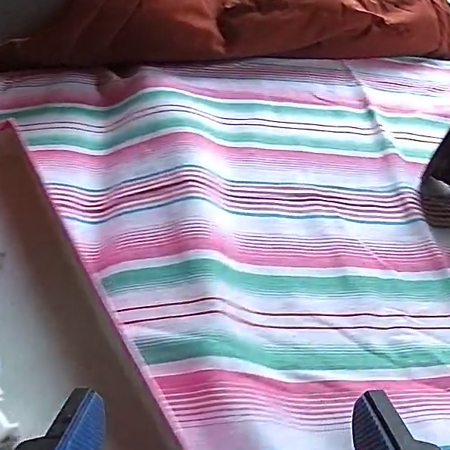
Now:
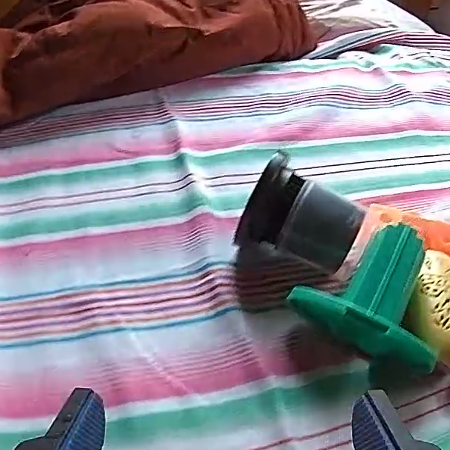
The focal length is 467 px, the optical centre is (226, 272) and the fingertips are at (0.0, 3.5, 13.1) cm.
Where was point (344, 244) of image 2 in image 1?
out of view
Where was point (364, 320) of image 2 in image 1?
out of view
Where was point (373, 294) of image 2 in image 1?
out of view
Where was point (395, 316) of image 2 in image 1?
out of view
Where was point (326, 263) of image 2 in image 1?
out of view
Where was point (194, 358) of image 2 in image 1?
[392, 247]
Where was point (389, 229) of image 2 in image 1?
out of view
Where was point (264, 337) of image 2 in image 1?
[443, 244]
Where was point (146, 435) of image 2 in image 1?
[359, 291]
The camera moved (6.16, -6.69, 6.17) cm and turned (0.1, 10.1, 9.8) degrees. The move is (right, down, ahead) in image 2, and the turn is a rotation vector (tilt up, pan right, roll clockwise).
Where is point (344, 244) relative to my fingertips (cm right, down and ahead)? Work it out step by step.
Match in image 1: out of view, so can't triangulate
Estimated depth ≈ 22.9 cm
Right of the camera = (x - centre x) × depth / focal length = (344 - 226) × 22.9 / 467 = 5.8 cm
Down from the camera = (y - centre y) × depth / focal length = (244 - 272) × 22.9 / 467 = -1.4 cm
From the fingertips = (right, down, depth) - fingertips = (5.8, -1.4, 22.9) - (0.0, 3.5, 13.1) = (5.8, -4.9, 9.8) cm
Between the fingers? no
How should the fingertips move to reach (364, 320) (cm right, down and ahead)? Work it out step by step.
Match in image 1: out of view, so can't triangulate
Estimated depth ≈ 19.6 cm
Right of the camera ≈ 6.0 cm
Down from the camera ≈ 2.1 cm
From the fingertips = (right, down, depth) - fingertips = (6.0, 2.1, 19.6) - (0.0, 3.5, 13.1) = (6.0, -1.4, 6.5) cm
Between the fingers? no
